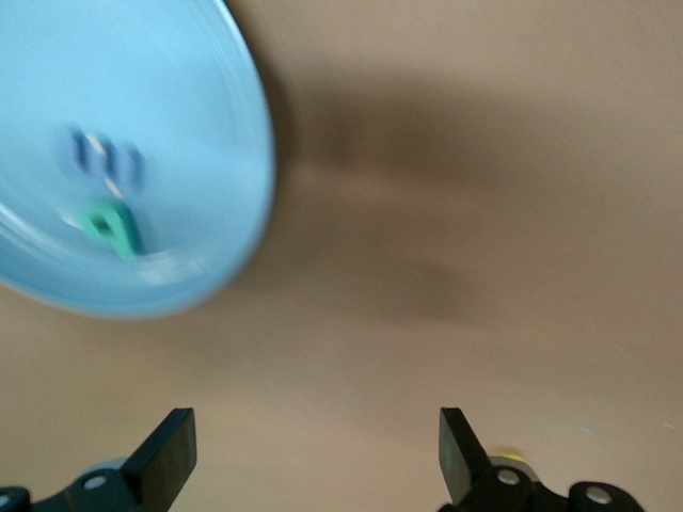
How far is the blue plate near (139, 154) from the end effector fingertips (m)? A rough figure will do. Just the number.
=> 0.15
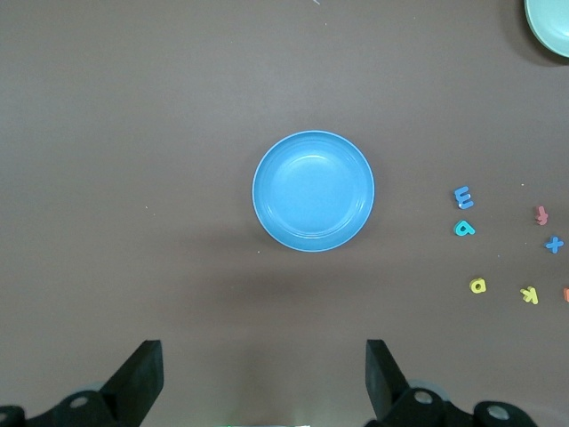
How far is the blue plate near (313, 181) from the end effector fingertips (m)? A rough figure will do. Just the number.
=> 0.43
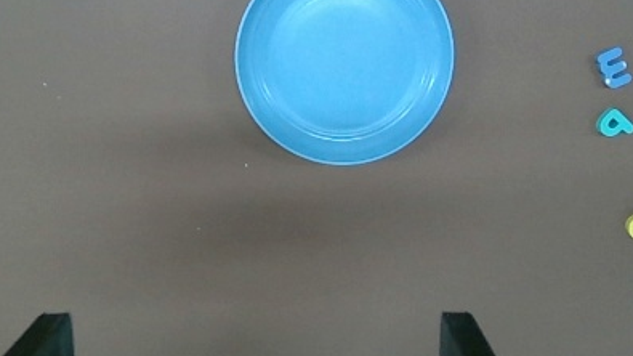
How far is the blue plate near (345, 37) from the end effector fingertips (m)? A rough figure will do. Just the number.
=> 0.43
